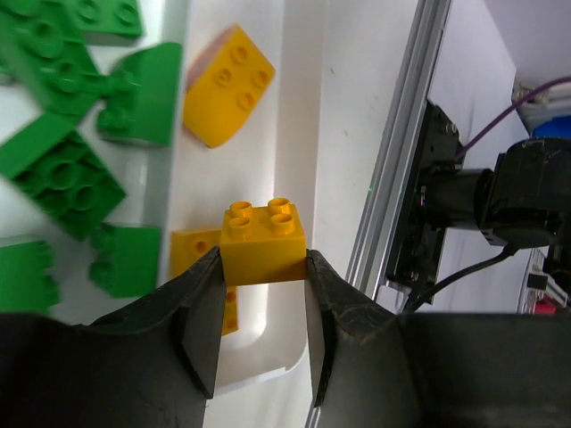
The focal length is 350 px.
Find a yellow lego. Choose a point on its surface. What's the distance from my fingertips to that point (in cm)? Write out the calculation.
Where the fingertips would meet: at (266, 256), depth: about 14.9 cm
Yellow lego: at (230, 76), depth: about 17.7 cm
Ahead = object depth - fingertip depth = 17.7 - 14.9 = 2.8 cm
Right of the fingertips: about -1.9 cm
Down from the fingertips: about -8.8 cm
Straight-line distance = sqrt(ahead^2 + right^2 + down^2) = sqrt(2.8^2 + (-1.9)^2 + (-8.8)^2) = 9.4 cm
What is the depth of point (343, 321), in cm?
7.3
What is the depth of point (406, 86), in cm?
36.1
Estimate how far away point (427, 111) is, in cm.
37.8
